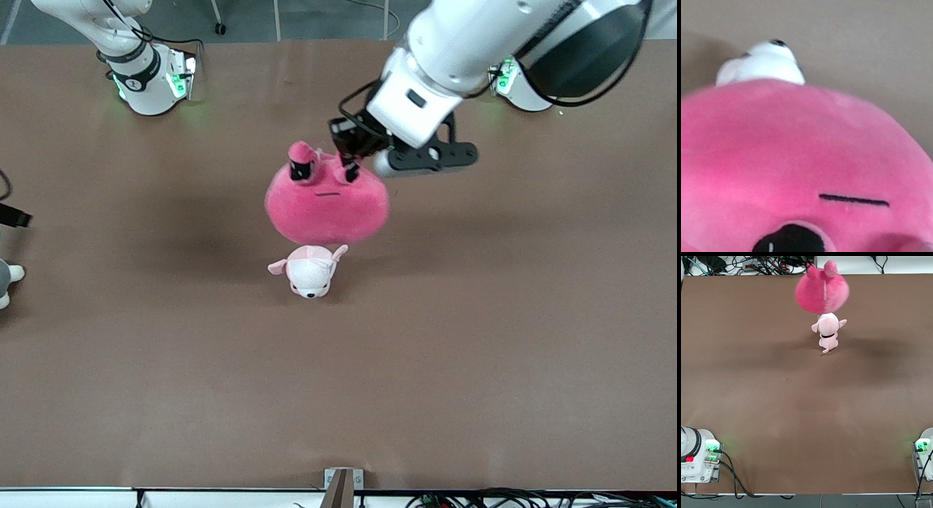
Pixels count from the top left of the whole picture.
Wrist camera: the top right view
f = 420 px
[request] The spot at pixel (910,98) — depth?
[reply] Estimated at 72.3 centimetres.
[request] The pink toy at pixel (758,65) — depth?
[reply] Estimated at 46.4 centimetres.
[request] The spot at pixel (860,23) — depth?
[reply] Estimated at 66.0 centimetres.
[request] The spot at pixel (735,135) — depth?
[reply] Estimated at 20.1 centimetres.
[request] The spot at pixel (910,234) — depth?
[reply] Estimated at 18.1 centimetres.
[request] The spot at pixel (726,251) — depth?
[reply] Estimated at 17.8 centimetres.
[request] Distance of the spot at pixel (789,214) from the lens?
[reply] About 17.6 centimetres from the camera.
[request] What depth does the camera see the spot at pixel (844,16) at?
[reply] 64.8 centimetres, roughly.
